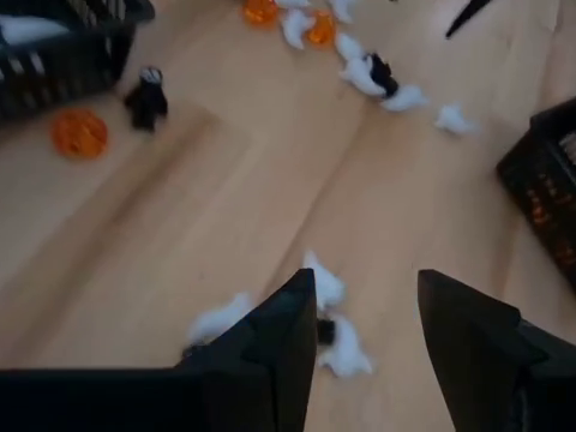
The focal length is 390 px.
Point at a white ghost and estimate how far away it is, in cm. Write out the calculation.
Pixel: (329, 286)
Edge pixels: (316, 255), (334, 305)
Size in the image = sqrt((334 - 316)^2 + (305 - 255)^2) = 53 px
Actual size: about 2.8 cm
Distance from the camera = focal length * actual size / size in the image = 390 * 2.8 / 53 = 20.6 cm
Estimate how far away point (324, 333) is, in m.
0.194
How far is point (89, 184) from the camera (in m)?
0.181
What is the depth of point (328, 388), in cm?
18.9
